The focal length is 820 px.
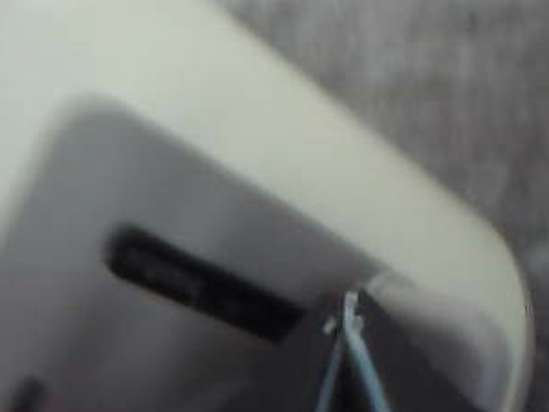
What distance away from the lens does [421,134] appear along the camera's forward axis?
26.8cm

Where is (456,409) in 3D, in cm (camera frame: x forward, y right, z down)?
(9.3, 2.0, 2.3)

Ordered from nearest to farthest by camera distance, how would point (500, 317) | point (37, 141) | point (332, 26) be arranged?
point (37, 141) < point (500, 317) < point (332, 26)

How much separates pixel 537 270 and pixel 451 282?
6.6 cm

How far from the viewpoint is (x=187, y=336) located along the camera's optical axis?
0.424 ft

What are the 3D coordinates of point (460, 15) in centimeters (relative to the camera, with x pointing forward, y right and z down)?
(27.8, 6.4, -6.6)

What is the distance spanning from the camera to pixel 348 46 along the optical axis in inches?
12.21

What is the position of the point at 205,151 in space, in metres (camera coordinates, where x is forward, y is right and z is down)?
(0.125, -0.010, -0.008)

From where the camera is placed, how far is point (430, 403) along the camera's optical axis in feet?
0.310

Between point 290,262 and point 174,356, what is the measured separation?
24 mm

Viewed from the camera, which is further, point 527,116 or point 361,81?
point 361,81

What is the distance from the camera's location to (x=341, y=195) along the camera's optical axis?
0.146m

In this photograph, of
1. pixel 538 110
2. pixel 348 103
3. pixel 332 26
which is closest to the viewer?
pixel 538 110

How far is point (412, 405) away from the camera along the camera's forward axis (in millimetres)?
94

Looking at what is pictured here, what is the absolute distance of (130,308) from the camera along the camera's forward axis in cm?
12.2

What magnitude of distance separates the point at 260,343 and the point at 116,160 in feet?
0.135

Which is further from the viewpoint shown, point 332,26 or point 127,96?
point 332,26

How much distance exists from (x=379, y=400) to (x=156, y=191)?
1.79 inches

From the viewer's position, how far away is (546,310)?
0.215 metres

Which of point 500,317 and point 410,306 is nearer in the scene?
point 410,306

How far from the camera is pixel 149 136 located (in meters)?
0.119

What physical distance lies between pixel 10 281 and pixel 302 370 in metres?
0.040

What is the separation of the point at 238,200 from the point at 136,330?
25 millimetres
